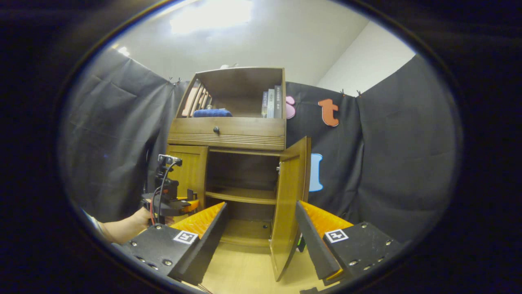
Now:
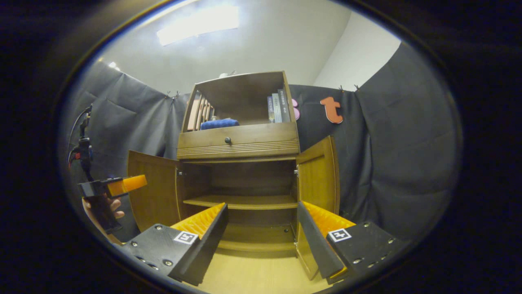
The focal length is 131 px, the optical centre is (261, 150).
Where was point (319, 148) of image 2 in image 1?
[297, 148]
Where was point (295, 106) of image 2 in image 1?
[292, 104]
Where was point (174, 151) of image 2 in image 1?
[166, 135]
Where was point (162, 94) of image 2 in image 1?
[164, 80]
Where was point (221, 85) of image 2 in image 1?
[220, 76]
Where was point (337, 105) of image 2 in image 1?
[335, 108]
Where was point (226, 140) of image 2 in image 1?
[214, 129]
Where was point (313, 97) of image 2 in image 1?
[311, 97]
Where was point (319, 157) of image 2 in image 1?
[296, 156]
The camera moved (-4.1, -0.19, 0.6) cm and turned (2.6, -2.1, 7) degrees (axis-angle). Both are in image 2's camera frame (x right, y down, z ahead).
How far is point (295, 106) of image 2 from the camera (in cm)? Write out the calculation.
Match in image 1: (292, 104)
Lens distortion: too large to triangulate
Depth by eye ≈ 100.9 cm
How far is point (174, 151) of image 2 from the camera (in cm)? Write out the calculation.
Match in image 1: (166, 135)
Lens distortion: too large to triangulate
Depth by eye ≈ 86.4 cm
